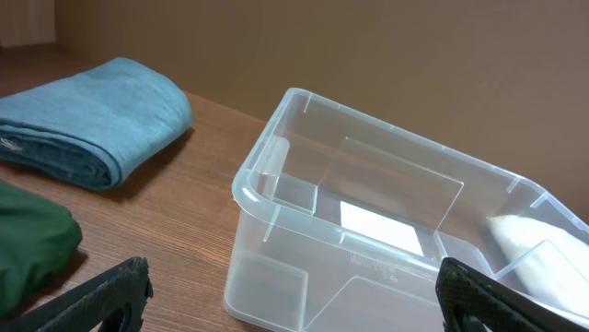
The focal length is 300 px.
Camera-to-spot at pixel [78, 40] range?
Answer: 22.8 in.
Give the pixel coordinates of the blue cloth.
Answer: [92, 120]
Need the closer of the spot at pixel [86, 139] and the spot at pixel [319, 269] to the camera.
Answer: The spot at pixel [319, 269].
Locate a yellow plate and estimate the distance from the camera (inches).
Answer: Not visible.
